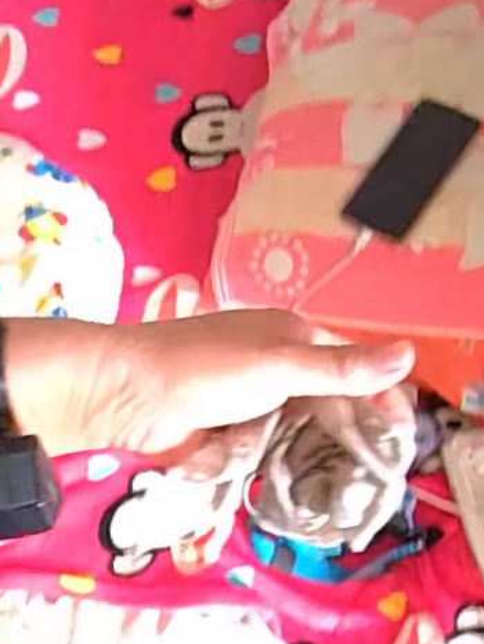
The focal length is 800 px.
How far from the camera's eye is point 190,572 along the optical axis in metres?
0.801

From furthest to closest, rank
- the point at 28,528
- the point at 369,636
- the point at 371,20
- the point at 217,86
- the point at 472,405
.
the point at 217,86
the point at 371,20
the point at 472,405
the point at 369,636
the point at 28,528

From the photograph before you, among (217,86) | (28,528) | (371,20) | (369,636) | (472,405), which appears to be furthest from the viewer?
(217,86)

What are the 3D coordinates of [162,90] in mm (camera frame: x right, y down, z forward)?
(-104, -296, 1101)

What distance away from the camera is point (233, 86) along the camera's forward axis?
1.096 meters

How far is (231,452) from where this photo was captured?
317mm

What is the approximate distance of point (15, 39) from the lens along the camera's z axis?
1.139 m

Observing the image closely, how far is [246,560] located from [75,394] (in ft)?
1.815

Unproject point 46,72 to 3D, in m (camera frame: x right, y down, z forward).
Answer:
(-0.260, -0.324, 1.119)

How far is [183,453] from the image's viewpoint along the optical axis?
329 millimetres

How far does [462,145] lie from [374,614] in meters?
0.490

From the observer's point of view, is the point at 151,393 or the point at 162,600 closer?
the point at 151,393

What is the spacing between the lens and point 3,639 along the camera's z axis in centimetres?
76.8

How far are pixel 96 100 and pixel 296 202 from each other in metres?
0.363

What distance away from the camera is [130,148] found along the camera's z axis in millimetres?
1074

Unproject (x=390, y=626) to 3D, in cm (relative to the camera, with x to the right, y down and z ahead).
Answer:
(14.9, 30.4, 76.4)

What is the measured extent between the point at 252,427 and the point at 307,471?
30mm

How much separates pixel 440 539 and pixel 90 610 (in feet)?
1.203

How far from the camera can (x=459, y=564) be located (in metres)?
0.780

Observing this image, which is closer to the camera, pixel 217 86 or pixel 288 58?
pixel 288 58

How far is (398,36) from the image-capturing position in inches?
36.94

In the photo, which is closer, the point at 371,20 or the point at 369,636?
the point at 369,636

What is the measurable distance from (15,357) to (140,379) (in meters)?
0.049
